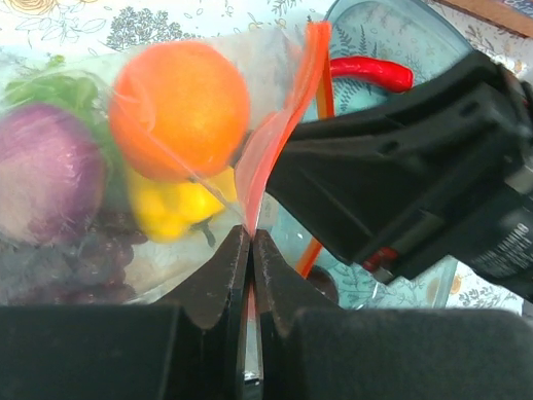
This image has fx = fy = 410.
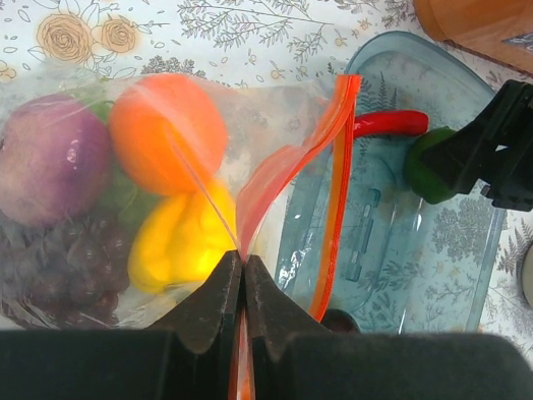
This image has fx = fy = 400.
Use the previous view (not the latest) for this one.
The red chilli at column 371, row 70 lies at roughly 416 mm from the camera.
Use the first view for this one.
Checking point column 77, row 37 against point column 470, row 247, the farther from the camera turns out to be point column 77, row 37.
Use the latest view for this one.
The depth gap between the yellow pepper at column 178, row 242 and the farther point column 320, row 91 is 151 mm.
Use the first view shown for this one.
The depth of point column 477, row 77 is 166 mm.
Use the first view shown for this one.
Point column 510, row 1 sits 450 mm from the camera.
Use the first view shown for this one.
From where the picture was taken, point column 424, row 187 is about 165 mm away.
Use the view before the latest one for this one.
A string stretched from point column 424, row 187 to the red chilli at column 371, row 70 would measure 285 mm.
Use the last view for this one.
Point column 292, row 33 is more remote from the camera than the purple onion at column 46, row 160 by 166 mm.
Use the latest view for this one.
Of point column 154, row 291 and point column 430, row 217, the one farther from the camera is point column 430, row 217.
